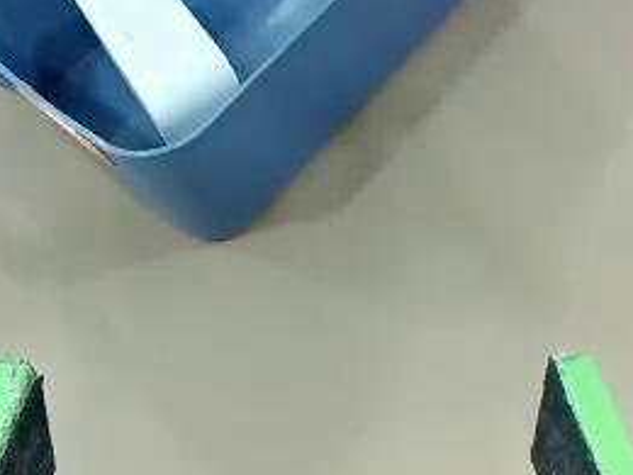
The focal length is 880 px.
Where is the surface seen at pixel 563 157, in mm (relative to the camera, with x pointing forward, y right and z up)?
(457, 132, 41)

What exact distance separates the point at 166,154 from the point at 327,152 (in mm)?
123

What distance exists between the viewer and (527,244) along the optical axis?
0.438m

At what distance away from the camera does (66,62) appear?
55.8 centimetres

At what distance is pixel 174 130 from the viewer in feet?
1.441

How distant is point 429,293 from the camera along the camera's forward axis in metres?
0.438

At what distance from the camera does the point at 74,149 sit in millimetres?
542

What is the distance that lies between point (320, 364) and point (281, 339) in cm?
2.5

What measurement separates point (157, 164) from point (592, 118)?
0.774 feet

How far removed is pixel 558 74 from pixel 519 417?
0.660 ft

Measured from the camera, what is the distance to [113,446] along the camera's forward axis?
43.3cm

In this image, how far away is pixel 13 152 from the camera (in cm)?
55.3

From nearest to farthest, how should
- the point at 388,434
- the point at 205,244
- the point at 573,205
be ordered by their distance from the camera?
the point at 388,434
the point at 573,205
the point at 205,244

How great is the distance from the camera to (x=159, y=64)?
1.450 feet

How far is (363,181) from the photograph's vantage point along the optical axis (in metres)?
0.479

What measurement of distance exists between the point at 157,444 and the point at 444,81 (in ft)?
0.841

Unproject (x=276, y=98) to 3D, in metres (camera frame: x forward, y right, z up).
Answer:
(0.427, -0.019, 0.068)

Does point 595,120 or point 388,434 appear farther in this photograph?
point 595,120

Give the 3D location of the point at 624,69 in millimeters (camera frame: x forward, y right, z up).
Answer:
(475, 176, 93)

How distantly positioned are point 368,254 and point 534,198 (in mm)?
91

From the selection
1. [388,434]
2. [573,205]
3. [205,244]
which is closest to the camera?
[388,434]

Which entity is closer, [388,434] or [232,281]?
[388,434]
